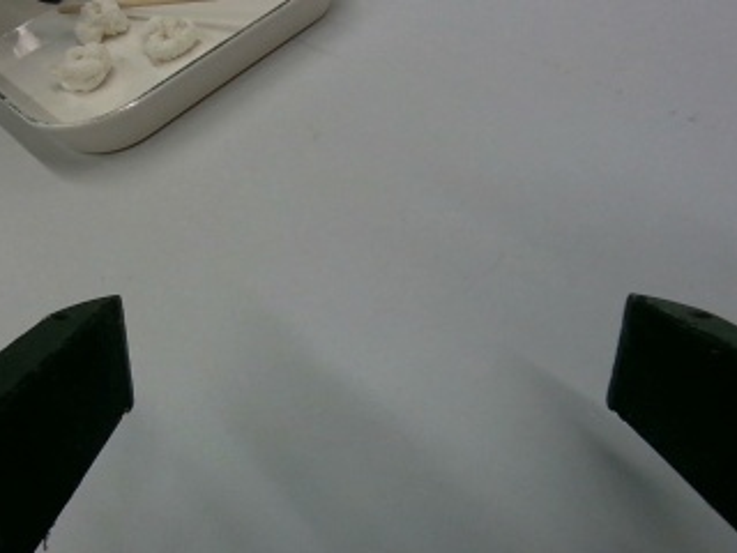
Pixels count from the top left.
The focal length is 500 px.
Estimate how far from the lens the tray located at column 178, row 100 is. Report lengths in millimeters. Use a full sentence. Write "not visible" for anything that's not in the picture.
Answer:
Relative to the camera, the tray located at column 178, row 100 sits at a depth of 177 mm.
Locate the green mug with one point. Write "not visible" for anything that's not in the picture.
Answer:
not visible
